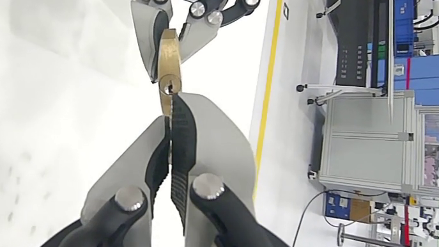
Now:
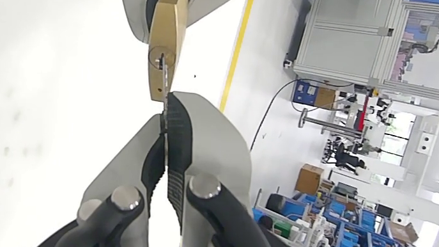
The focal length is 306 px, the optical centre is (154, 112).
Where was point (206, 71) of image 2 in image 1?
hidden
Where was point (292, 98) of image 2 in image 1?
[325, 212]
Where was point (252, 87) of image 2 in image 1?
[278, 201]
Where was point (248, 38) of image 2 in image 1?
[267, 151]
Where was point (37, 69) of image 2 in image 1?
[69, 154]
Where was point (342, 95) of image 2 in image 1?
[379, 206]
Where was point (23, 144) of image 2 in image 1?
[50, 224]
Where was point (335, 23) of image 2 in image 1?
[353, 132]
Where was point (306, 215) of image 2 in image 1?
out of view
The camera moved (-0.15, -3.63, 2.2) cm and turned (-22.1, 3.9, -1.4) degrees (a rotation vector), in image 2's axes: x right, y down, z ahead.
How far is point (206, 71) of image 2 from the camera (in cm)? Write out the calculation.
In image 1: hidden, so can't triangulate
Depth by eye ≈ 47.2 cm
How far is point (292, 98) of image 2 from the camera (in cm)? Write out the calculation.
In image 1: (325, 212)
Lens distortion: small
Without the rotation = (325, 212) rotated by (22.1, -3.9, 1.4) degrees = (290, 93)
Disparity in y = 93 - 98 = -5 px, too small to triangulate
Depth by eye ≈ 378.9 cm
